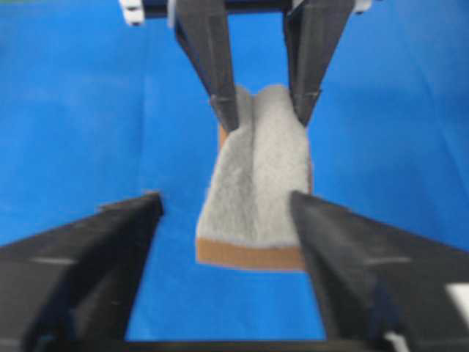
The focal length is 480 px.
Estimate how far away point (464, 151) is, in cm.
42.3
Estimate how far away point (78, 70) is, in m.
0.537
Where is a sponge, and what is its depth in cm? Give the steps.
Position in the image: (256, 191)
Opposite edges: (213, 173), (310, 182)
Size in the image = √((310 - 213)² + (182 - 173)²) = 97 px
Physical size ≈ 4.8 cm
Distance from the camera = focal length · physical size / size in the image = 480 · 4.8 / 97 = 23.8 cm
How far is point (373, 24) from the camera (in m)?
0.546
